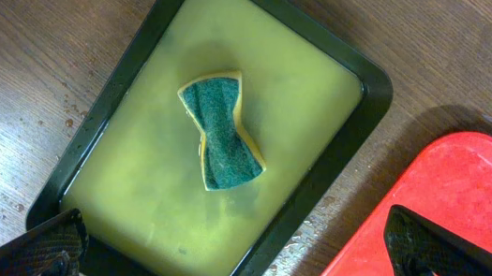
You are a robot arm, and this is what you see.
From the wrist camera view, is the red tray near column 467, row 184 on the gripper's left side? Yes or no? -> no
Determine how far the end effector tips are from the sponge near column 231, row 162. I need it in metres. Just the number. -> 0.150
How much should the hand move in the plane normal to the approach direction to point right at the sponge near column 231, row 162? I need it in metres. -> 0.005 to the left / 0.069 down
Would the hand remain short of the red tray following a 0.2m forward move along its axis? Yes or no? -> no
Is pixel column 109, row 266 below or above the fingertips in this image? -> below
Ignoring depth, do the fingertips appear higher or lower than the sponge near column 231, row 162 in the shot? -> lower
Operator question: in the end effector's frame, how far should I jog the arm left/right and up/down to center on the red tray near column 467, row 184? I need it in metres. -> 0.213 to the right / 0.108 down
